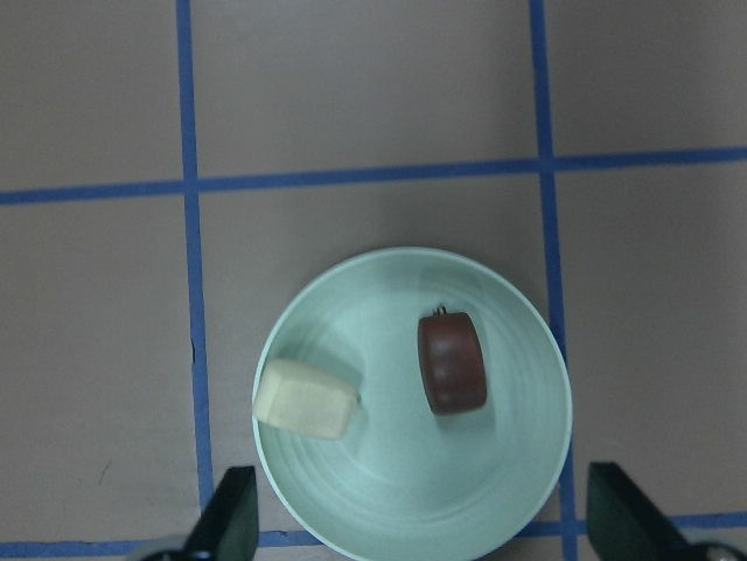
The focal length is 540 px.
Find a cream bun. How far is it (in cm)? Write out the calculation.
Position in the image: (306, 401)
Endpoints: (259, 385), (350, 417)
Span in the image = √((350 - 259)² + (417 - 385)²) = 96 px
Actual span ≈ 5.9 cm
Depth = focal length · actual span / span in the image = 540 · 5.9 / 96 = 33.2 cm
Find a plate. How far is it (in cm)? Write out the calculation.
Position in the image: (407, 490)
Endpoints: (252, 404), (571, 404)
Span in the image = 571 - 252 = 319 px
Actual span ≈ 19.7 cm
Depth = focal length · actual span / span in the image = 540 · 19.7 / 319 = 33.3 cm
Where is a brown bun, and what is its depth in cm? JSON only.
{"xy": [453, 361], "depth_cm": 32.1}
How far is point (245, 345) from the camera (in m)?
0.370
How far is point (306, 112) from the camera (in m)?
0.370
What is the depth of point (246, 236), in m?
0.371
